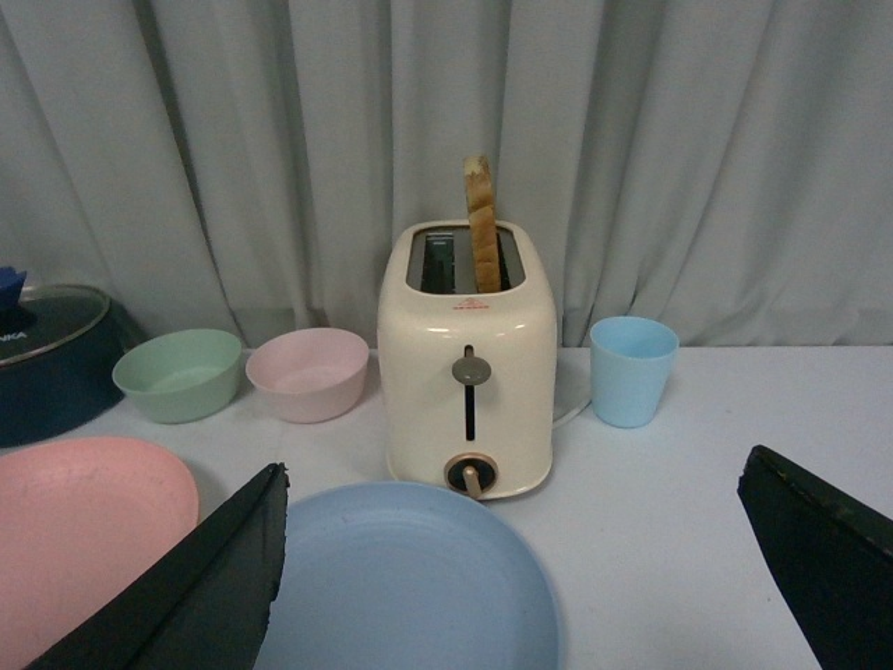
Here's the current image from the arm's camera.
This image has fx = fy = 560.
Starting from the current fingertip position, how should the arm move in the gripper frame to reach the blue plate near (403,586) (mm)? Reply in plain English.
The move is 37 mm left, 253 mm down and 159 mm forward.
